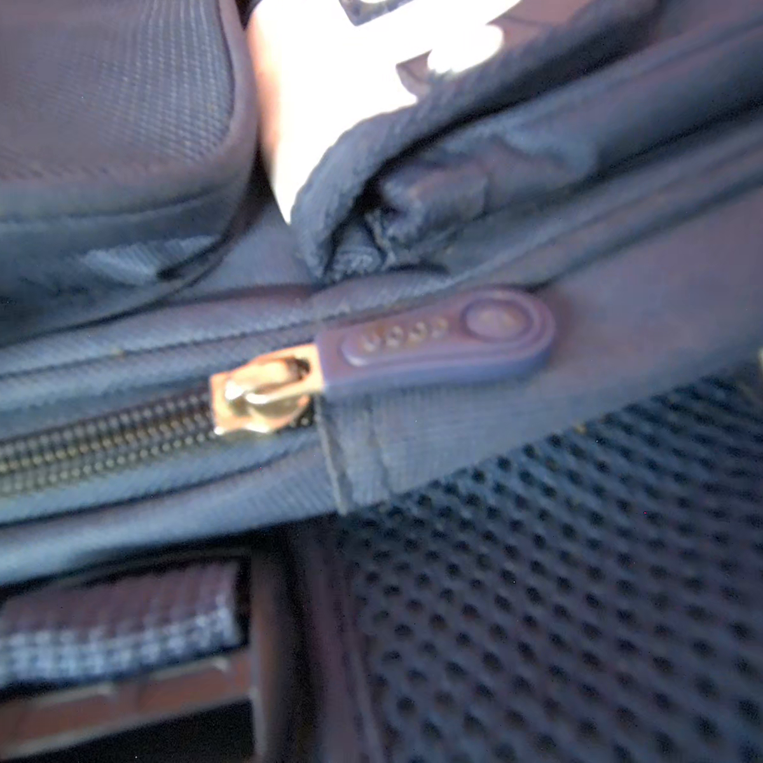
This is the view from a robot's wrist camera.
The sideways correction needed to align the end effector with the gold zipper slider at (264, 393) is 0.010 m to the left.
